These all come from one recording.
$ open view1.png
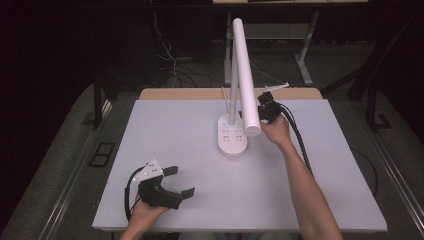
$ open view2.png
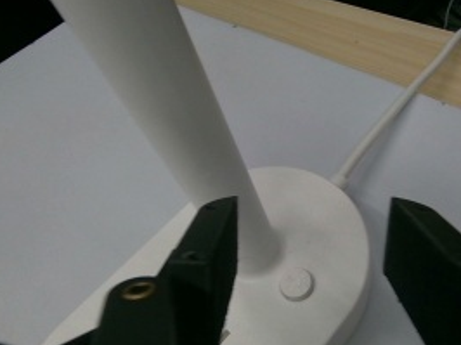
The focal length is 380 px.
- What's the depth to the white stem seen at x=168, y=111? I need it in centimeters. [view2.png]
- 9.3 cm
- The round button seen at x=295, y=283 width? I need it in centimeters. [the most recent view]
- 1.4 cm
